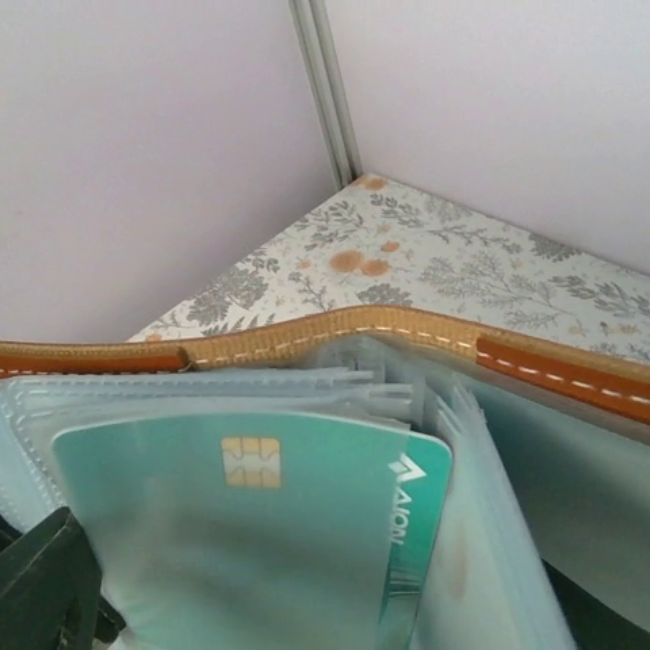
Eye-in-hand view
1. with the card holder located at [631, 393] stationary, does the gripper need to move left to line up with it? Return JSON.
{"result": false}
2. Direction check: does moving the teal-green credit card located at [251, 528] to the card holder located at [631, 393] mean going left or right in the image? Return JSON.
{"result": "right"}
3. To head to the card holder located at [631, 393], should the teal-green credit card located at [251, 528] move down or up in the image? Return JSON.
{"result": "up"}
